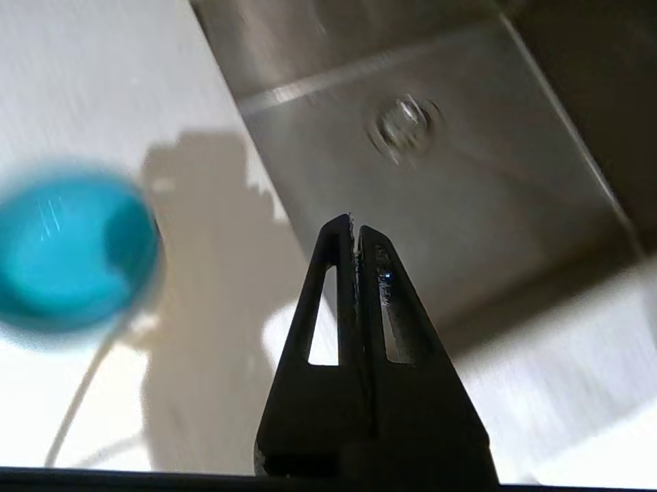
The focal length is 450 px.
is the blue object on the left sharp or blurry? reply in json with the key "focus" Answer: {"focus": "blurry"}
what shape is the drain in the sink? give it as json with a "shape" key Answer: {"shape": "round"}
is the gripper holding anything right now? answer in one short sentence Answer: no, the gripper's fingers are closed with nothing between them.
What is the distance between the camera and the sink at pixel (485,177) in centimetres? Answer: 64.9 centimeters.
